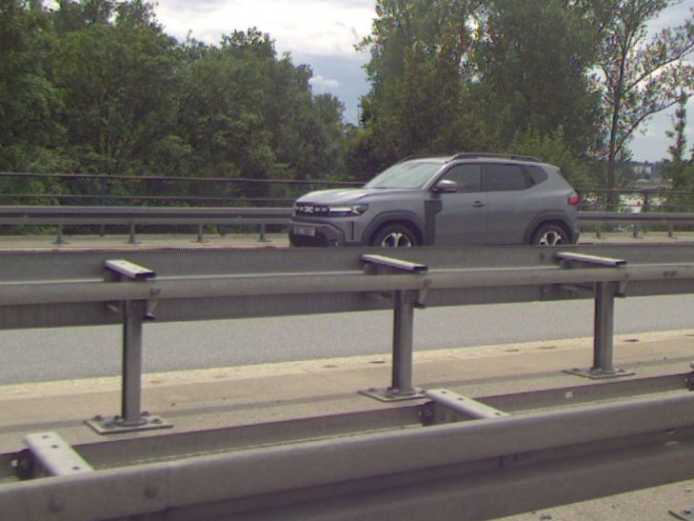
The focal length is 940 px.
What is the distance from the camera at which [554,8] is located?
62.6m

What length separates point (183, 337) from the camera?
6281 mm

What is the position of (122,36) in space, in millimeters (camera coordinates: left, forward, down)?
(9331, 38289, -8922)

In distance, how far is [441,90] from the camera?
33.0 meters

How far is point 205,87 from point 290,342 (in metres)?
32.6

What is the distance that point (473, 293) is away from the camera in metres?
5.20

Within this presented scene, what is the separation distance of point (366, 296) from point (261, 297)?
598 mm

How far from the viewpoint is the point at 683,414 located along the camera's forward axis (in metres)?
3.31

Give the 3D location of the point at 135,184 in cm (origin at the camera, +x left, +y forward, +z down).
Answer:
(874, 3864, -307)

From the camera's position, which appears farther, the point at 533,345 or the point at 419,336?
the point at 419,336

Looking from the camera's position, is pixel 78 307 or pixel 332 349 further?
pixel 332 349

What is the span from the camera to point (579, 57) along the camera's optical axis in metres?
64.8

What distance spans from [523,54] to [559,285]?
62.3m

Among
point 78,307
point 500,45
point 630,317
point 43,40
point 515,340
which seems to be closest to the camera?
point 78,307

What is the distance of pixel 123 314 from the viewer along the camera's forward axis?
375cm

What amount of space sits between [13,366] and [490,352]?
2.69 metres

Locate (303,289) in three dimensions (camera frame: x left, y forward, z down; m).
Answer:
(0.22, 4.62, 0.13)

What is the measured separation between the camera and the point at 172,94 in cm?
3690

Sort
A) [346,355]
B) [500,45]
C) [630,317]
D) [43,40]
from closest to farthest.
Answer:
[346,355] → [630,317] → [43,40] → [500,45]

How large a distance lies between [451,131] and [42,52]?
45.6 ft

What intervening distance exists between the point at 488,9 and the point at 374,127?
35880mm

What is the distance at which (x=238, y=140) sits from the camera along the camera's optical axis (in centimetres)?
3622

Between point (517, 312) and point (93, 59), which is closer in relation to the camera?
point (517, 312)
